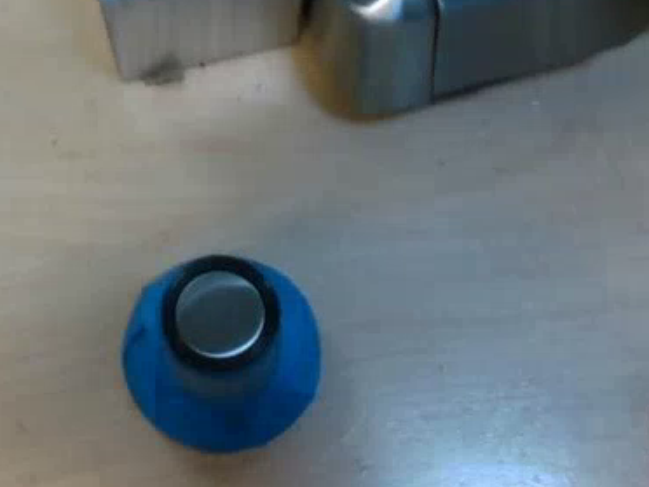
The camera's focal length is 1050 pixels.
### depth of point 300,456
Its depth is about 0.275 metres.

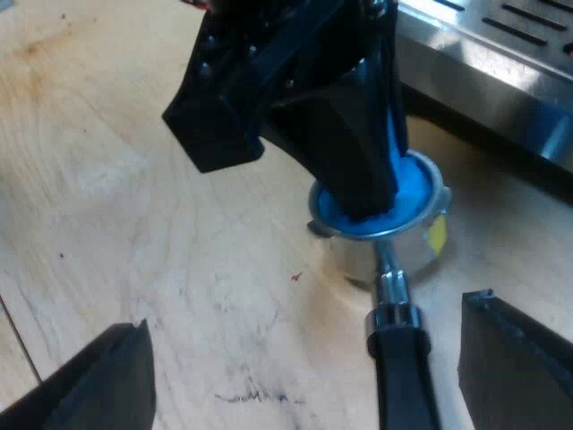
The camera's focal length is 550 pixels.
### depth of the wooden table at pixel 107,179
Its depth is about 0.339 metres.

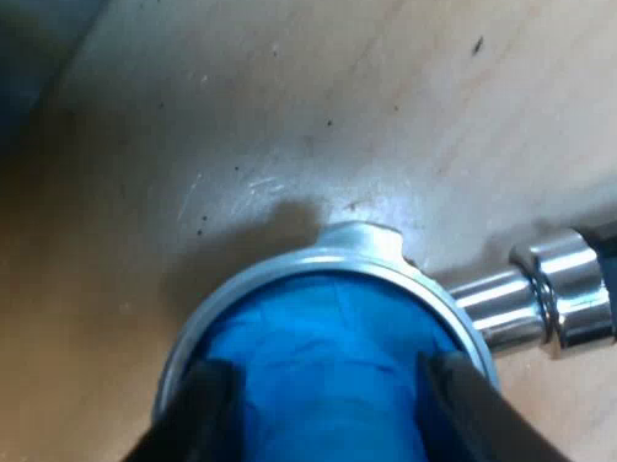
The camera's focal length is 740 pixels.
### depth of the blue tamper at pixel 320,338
Its depth is about 0.110 metres.

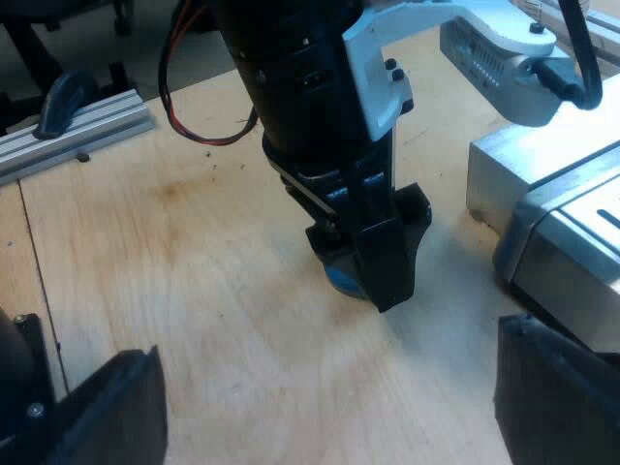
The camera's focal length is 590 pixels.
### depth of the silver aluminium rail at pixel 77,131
Its depth is about 0.487 metres.

